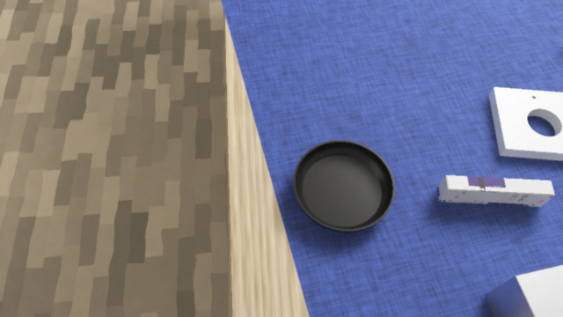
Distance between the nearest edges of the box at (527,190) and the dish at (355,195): 0.040 meters
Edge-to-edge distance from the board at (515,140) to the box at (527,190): 0.035 meters
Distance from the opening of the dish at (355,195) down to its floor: 0.012 meters
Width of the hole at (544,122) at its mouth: 0.032 meters
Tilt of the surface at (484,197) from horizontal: 90 degrees
